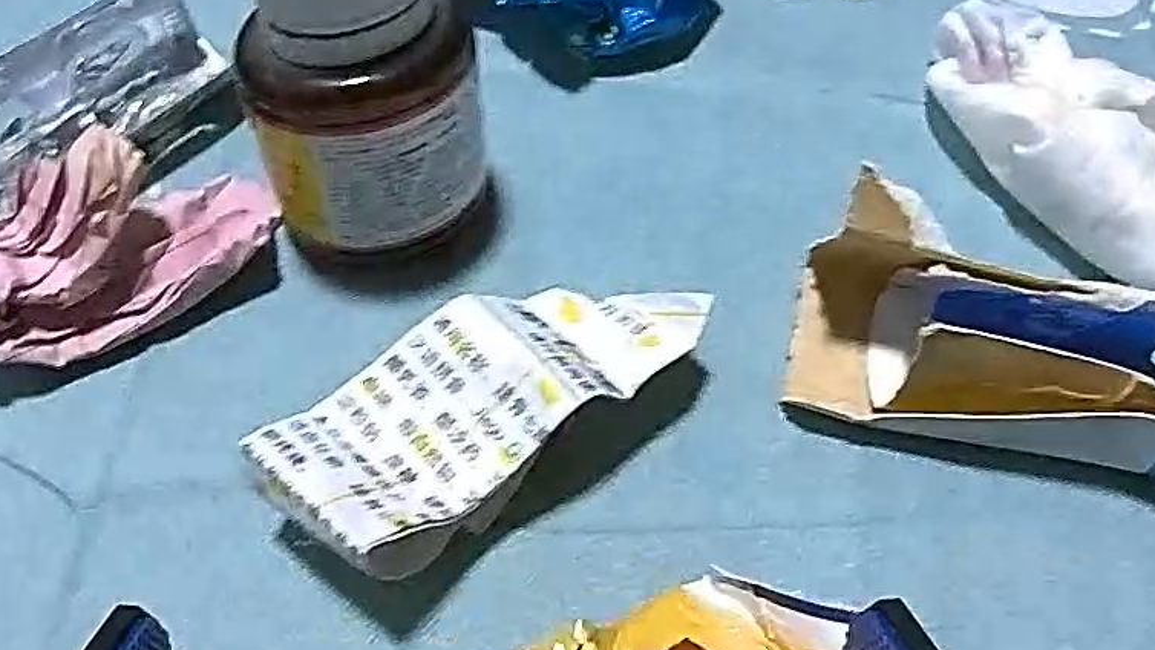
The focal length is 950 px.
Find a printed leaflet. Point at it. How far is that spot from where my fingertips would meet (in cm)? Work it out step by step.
Where the fingertips would meet: pixel (503, 627), depth: about 13.1 cm
Printed leaflet: pixel (471, 422), depth: about 14.9 cm
Forward = object depth - fingertip depth = 14.9 - 13.1 = 1.8 cm
Right of the fingertips: about -0.5 cm
Down from the fingertips: about -2.8 cm
Distance = sqrt(forward^2 + right^2 + down^2) = sqrt(1.8^2 + (-0.5)^2 + (-2.8)^2) = 3.4 cm
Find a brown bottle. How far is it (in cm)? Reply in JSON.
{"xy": [363, 85], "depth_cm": 15.1}
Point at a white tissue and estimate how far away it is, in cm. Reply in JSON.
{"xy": [1083, 146], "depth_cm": 16.9}
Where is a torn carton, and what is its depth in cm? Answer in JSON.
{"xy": [984, 353], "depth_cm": 14.7}
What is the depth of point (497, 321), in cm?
15.3
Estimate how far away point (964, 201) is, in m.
0.193
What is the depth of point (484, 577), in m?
0.154
